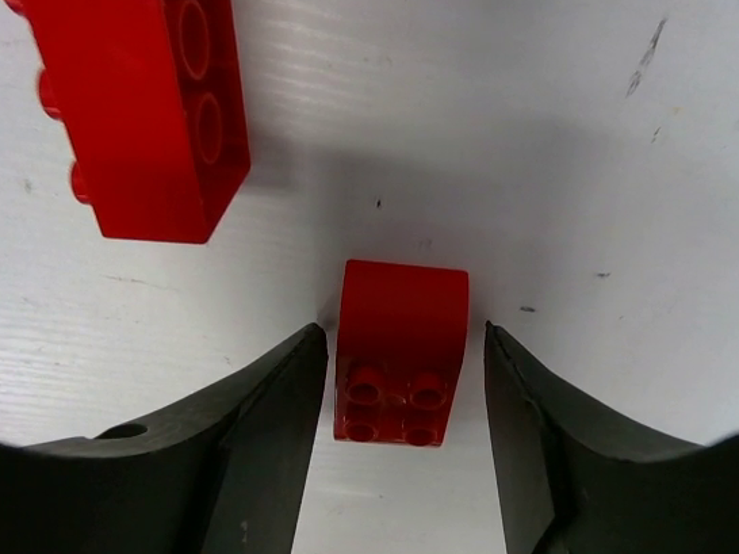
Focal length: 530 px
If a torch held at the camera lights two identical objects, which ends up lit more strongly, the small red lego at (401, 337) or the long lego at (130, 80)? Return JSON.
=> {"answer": "the long lego"}
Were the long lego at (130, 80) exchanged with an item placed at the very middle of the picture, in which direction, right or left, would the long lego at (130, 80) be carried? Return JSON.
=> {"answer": "right"}
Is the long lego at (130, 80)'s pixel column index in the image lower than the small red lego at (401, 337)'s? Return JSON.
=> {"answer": "yes"}
